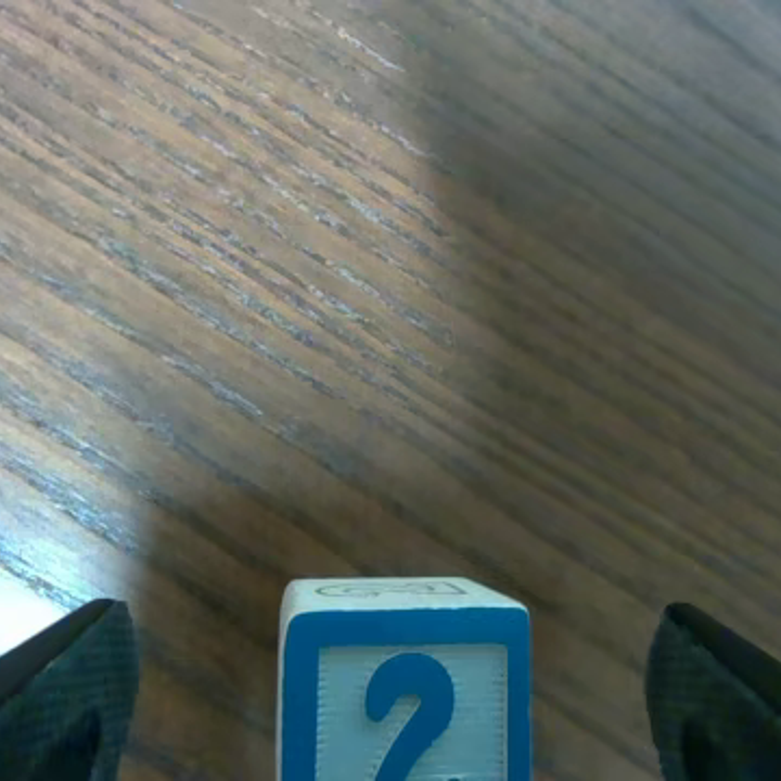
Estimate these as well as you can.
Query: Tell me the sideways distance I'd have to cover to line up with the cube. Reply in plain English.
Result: 3 millimetres to the right to line up with the cube.
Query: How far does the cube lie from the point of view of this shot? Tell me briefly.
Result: Depth: 80 millimetres.
